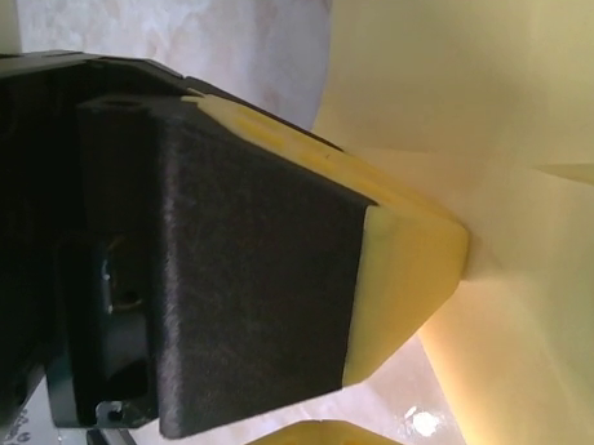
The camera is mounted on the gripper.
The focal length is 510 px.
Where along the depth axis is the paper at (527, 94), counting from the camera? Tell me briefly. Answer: Somewhere near 9.8 cm.
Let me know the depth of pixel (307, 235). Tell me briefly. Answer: It's roughly 8.2 cm from the lens.
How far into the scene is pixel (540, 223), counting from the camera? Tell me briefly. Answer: The depth is 9.8 cm.
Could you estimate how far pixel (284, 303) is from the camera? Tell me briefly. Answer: I'd say 8.4 cm.
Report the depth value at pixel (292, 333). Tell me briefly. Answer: About 8.6 cm from the camera.
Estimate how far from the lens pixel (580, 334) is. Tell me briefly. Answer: 9.3 cm or so.
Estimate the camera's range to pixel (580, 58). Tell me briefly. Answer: It's roughly 8.9 cm from the lens.
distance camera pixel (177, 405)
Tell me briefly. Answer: It's about 8.3 cm away.
